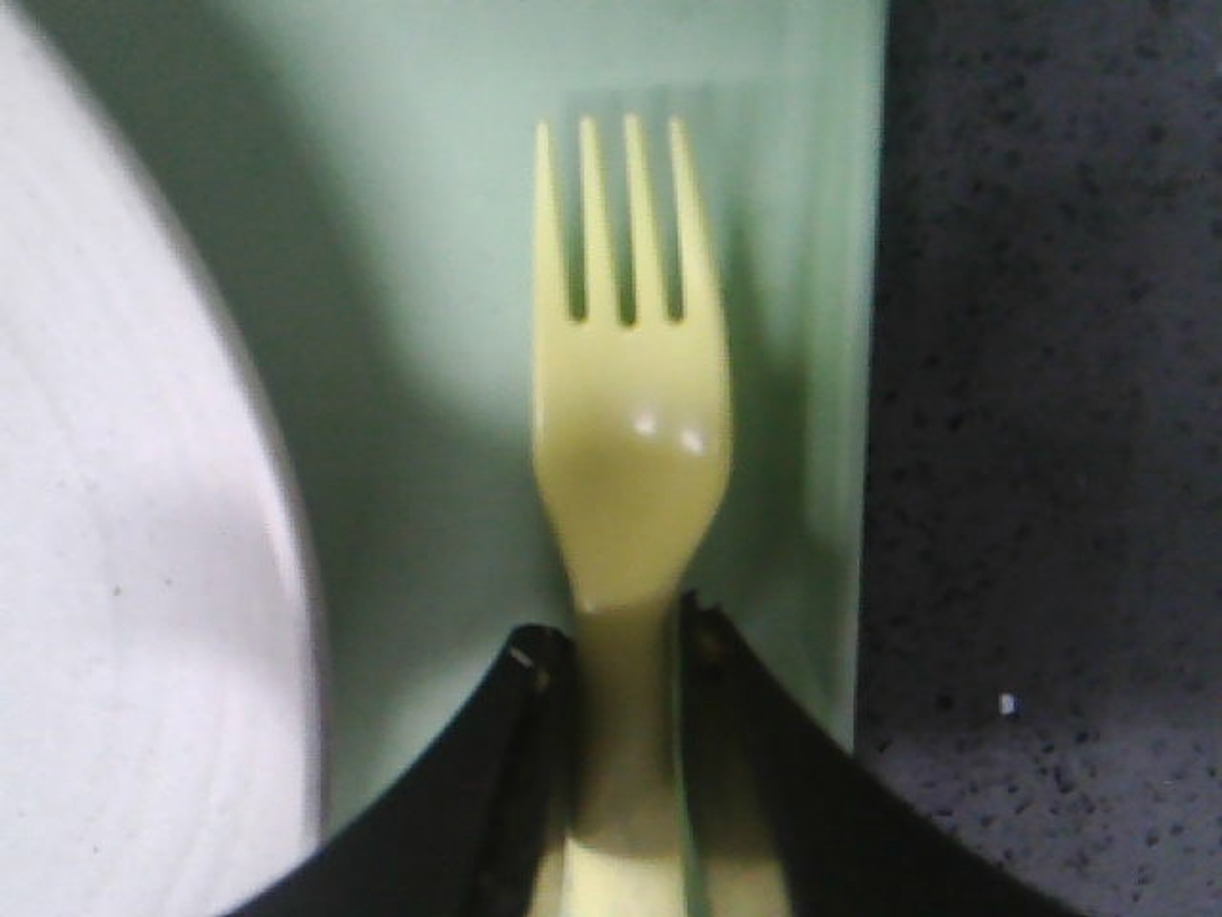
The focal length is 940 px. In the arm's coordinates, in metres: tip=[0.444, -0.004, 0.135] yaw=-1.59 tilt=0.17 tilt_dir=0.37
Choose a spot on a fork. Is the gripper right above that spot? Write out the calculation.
Fork: at (631, 430)
Going straight down, the gripper lands at: (629, 694)
Offset right in the picture: about 0.000 m
Offset up in the picture: about 0.033 m
Picture right, in the arm's axes = (cos(yaw), sin(yaw)) = (cos(-1.59), sin(-1.59)) = (-0.019, -1.000)
Picture up, in the arm's axes = (-sin(yaw), cos(yaw)) = (1.000, -0.019)
Move = offset right * picture right + offset up * picture up = 0.000 * (-0.019, -1.000) + 0.033 * (1.000, -0.019) = (0.033, -0.001) m
New position = tip + move = (0.444, -0.004) + (0.033, -0.001) = (0.477, -0.005) m
Distance to move = sqrt(0.033^2 + (-0.001)^2) = 0.033 m
Lined up (within 0.02 m)? 0.033 >= 0.02, so no
